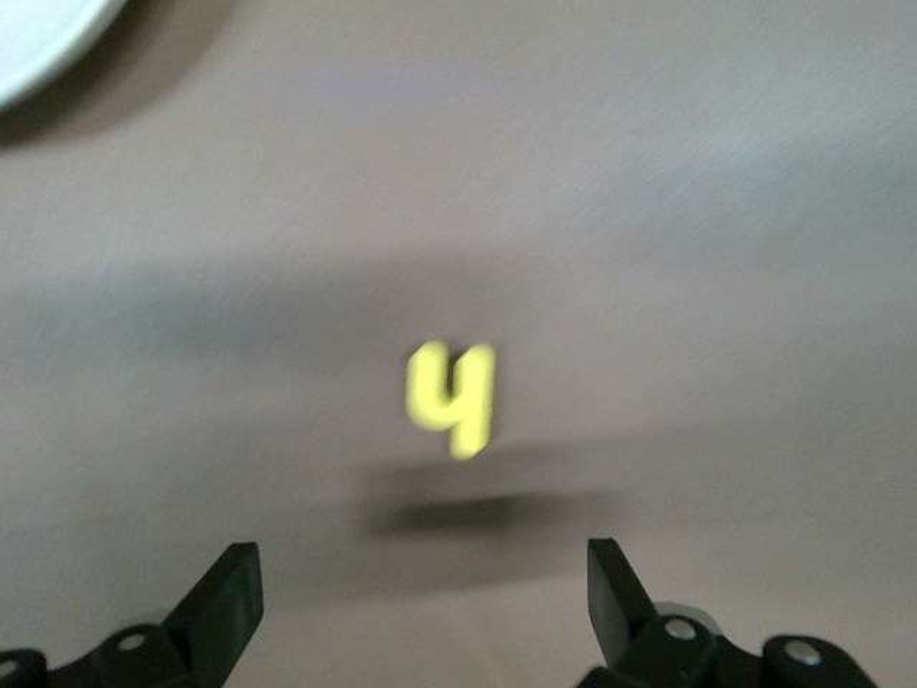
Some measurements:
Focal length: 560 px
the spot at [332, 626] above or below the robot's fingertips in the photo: below
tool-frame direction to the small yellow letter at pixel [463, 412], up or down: up
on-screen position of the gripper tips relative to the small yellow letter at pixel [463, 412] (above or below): below
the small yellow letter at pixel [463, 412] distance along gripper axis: 1.1 cm
